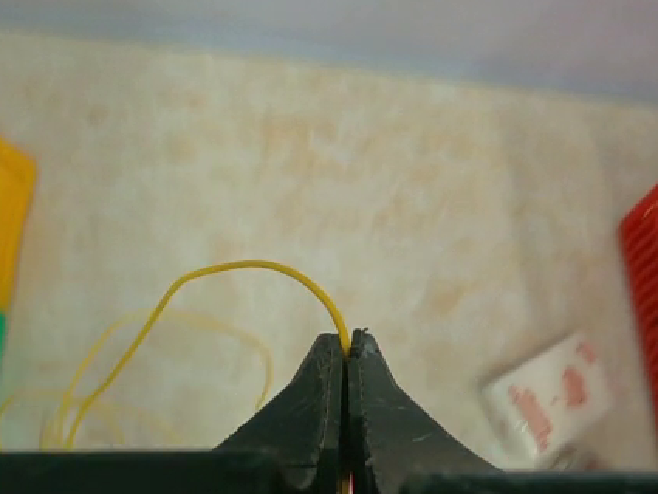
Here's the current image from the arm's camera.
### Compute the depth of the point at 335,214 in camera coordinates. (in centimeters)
about 54.5 centimeters

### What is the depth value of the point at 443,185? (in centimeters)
about 59.0 centimeters

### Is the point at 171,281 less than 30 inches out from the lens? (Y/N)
Y

